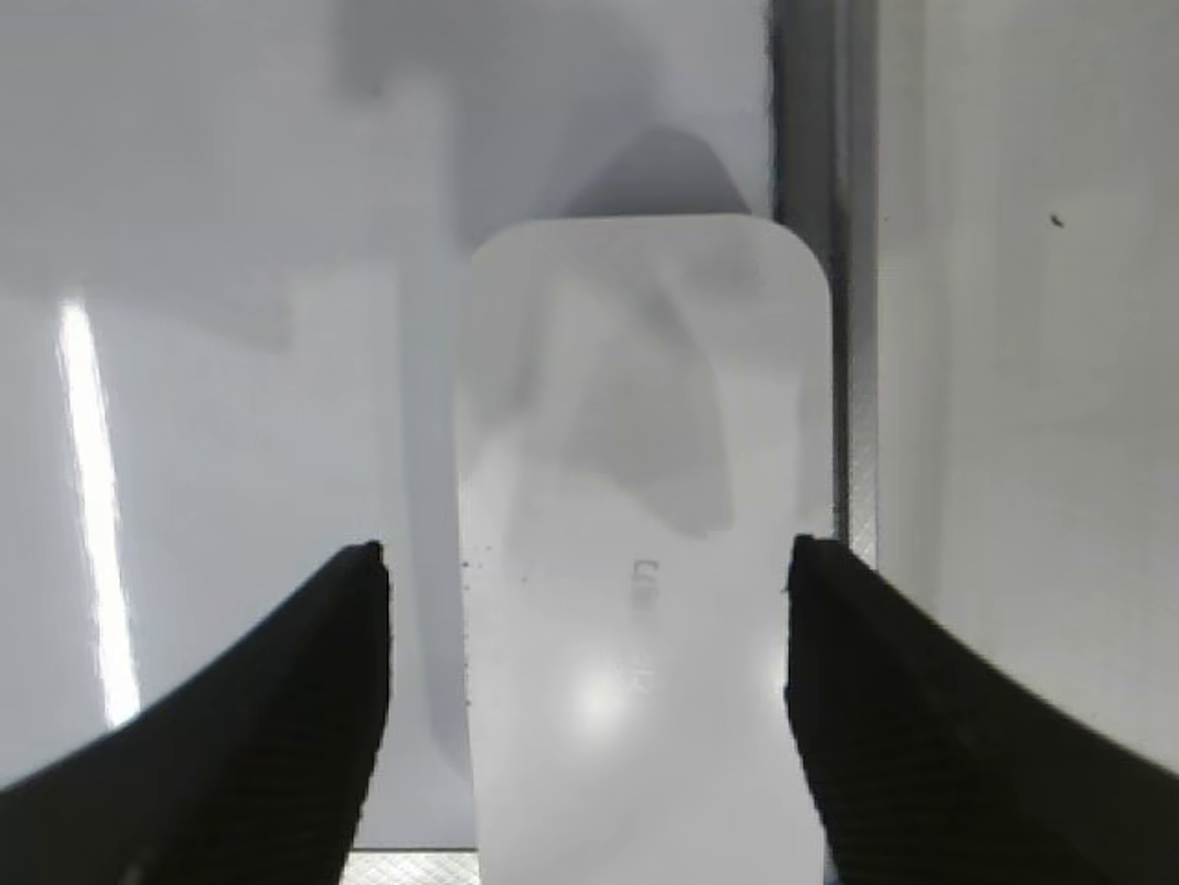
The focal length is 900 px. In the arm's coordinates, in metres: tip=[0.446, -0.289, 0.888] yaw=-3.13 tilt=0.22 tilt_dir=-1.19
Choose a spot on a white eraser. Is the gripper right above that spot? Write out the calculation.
White eraser: at (643, 535)
Going straight down, the gripper lands at: (594, 532)
Gap right in the image ≈ 0.008 m
Gap up in the image ≈ 0.000 m
Image right, in the arm's axes = (cos(yaw), sin(yaw)) = (cos(-3.13), sin(-3.13)) = (-1.000, -0.012)
Image up, in the arm's axes = (-sin(yaw), cos(yaw)) = (0.012, -1.000)
Move = gap right · image right + gap up · image up = 0.008 · (-1.000, -0.012) + 0.000 · (0.012, -1.000) = (-0.008, 0.000) m
Target = tip + move = (0.446, -0.289) + (-0.008, 0.000) = (0.438, -0.289) m
Length of the move = √((-0.008)² + 0.000²) = 0.008 m
Lined up (within 0.02 m)? 0.008 < 0.02, so yes
